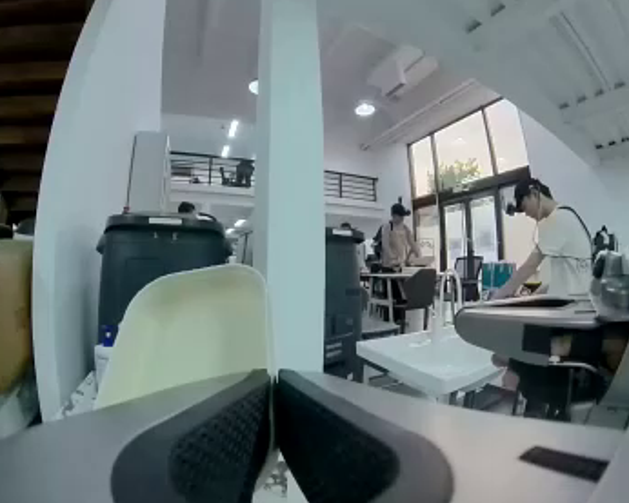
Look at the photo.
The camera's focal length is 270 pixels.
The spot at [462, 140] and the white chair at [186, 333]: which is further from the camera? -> the spot at [462, 140]
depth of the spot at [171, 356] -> 0.13 meters
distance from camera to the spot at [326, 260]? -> 1.37 meters
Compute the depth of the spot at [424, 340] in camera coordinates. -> 1.26 meters
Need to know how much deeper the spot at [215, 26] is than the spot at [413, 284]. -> 0.47 meters
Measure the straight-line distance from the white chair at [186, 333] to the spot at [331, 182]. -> 6.15 meters
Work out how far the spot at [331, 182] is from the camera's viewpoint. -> 6.06 meters
